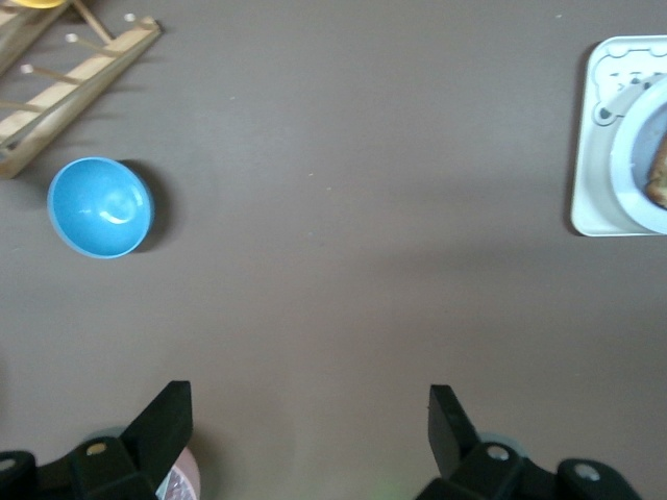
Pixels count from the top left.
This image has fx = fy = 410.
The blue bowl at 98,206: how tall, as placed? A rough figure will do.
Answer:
47 millimeters
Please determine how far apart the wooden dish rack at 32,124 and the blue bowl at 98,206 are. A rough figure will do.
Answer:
126 millimeters
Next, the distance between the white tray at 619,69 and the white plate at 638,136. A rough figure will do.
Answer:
95 millimeters
